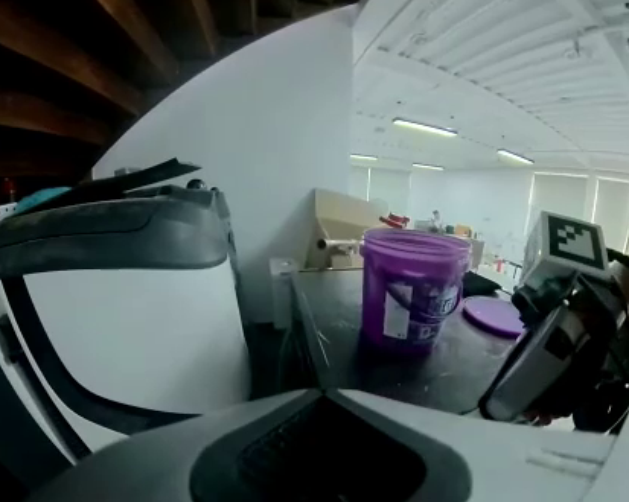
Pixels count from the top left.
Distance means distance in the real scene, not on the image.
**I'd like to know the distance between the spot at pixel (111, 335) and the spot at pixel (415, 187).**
677 cm

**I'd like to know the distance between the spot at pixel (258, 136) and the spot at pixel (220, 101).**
32 cm

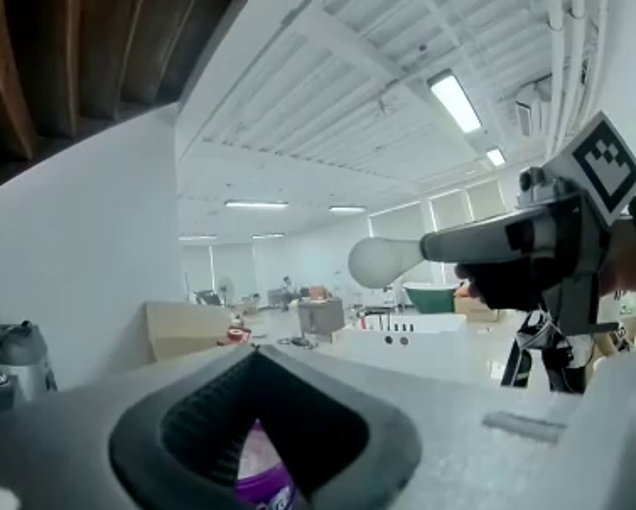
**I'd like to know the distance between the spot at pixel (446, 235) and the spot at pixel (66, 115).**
149 cm

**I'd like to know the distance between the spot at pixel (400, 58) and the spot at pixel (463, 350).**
312 cm

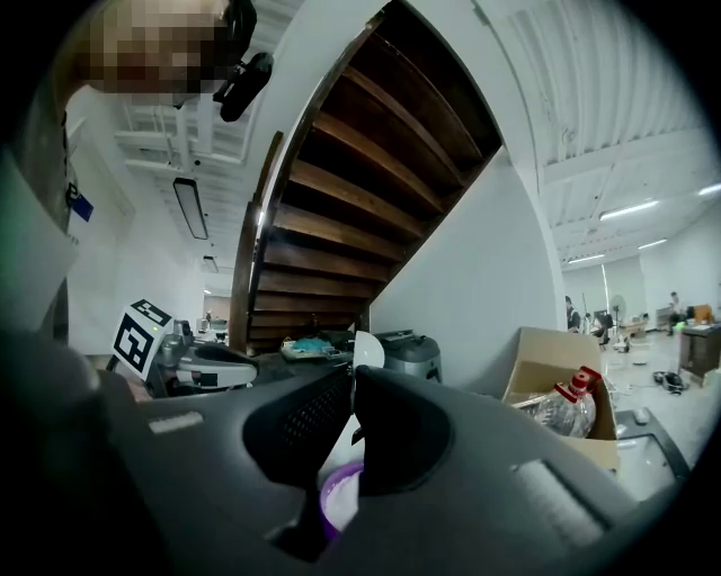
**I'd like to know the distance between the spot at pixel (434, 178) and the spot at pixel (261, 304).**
172 cm

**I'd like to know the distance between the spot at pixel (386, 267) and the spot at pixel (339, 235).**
73 cm

